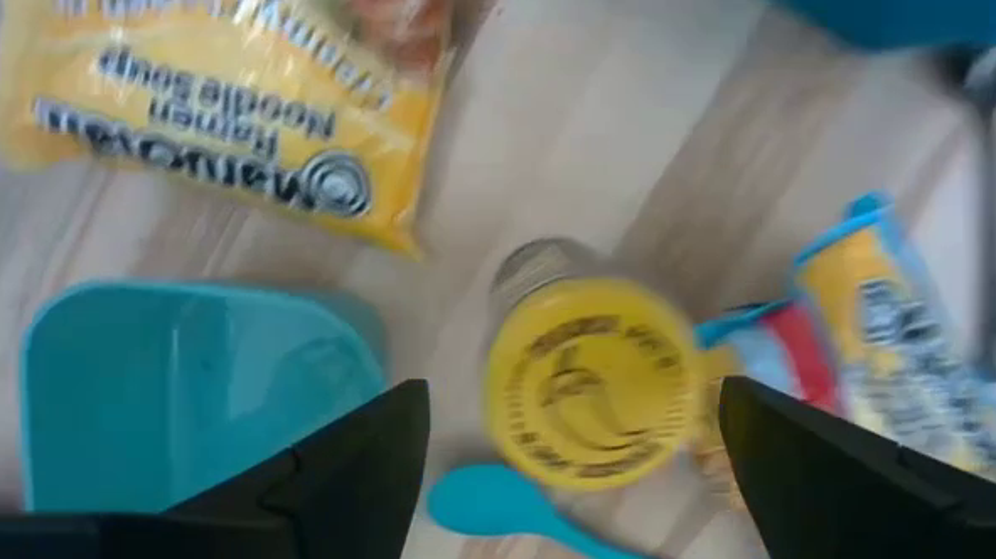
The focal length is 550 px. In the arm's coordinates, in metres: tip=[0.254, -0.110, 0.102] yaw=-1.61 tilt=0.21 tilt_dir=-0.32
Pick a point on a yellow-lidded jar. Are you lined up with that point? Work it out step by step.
Yellow-lidded jar: pixel (592, 386)
Going straight down, the gripper lands at: (582, 397)
Offset right in the picture ≈ 0.002 m
Offset up in the picture ≈ 0.002 m
Picture right, in the arm's axes = (cos(yaw), sin(yaw)) = (cos(-1.61), sin(-1.61)) = (-0.039, -0.999)
Picture up, in the arm's axes = (-sin(yaw), cos(yaw)) = (0.999, -0.039)
Move = offset right * picture right + offset up * picture up = 0.002 * (-0.039, -0.999) + 0.002 * (0.999, -0.039) = (0.002, -0.002) m
Goal = tip + move = (0.254, -0.110) + (0.002, -0.002) = (0.256, -0.112) m
Length of the move = sqrt(0.002^2 + (-0.002)^2) = 0.003 m
Lined up (within 0.02 m)? 0.003 < 0.02, so yes
